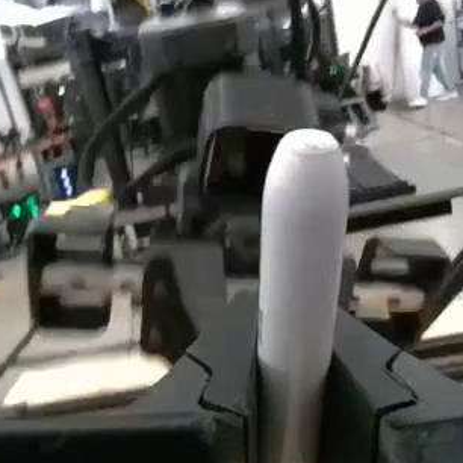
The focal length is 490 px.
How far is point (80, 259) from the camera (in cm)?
21.2
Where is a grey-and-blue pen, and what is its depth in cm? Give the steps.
Position in the image: (298, 271)
Opposite edges: (259, 307), (336, 310)
Span in pixels = √((336 − 259)² + (310 − 307)²) = 77 px
Actual span ≈ 1.1 cm
Depth = focal length × actual span ÷ span in pixels = 490 × 1.1 ÷ 77 = 7.0 cm
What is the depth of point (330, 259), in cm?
6.7
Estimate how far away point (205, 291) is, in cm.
19.2
